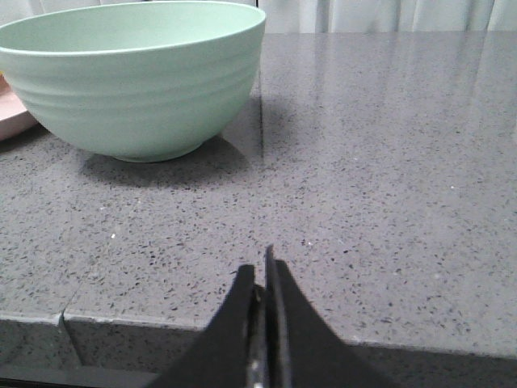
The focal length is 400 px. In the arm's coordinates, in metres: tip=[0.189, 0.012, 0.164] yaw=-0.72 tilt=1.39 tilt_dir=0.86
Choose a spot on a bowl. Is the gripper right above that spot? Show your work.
Bowl: at (133, 76)
Where the gripper would land: below the picture
Error right in the picture ≈ -0.072 m
Error up in the picture ≈ 0.143 m
Picture right, in the arm's axes = (cos(yaw), sin(yaw)) = (cos(-0.72), sin(-0.72)) = (0.752, -0.659)
Picture up, in the arm's axes = (-sin(yaw), cos(yaw)) = (0.659, 0.752)
Move = error right * picture right + error up * picture up = -0.072 * (0.752, -0.659) + 0.143 * (0.659, 0.752) = (0.040, 0.155) m
Goal = tip + move = (0.189, 0.012) + (0.040, 0.155) = (0.229, 0.167) m
Distance to move = sqrt(0.040^2 + 0.155^2) = 0.160 m
Lined up (within 0.02 m)? 0.160 >= 0.02, so no
